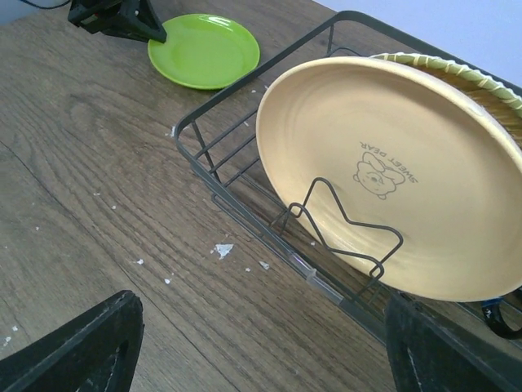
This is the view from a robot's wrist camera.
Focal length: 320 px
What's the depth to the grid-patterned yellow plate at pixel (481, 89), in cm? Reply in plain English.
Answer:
Around 20.7 cm.
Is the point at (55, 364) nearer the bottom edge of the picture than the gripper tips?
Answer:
Yes.
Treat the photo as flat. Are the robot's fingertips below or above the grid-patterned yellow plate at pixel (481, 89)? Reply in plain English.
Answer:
In the photo, the robot's fingertips are below the grid-patterned yellow plate at pixel (481, 89).
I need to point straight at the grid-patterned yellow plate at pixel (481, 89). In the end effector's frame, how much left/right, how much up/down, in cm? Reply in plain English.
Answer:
Move the gripper 14.3 cm right and 4.7 cm up.
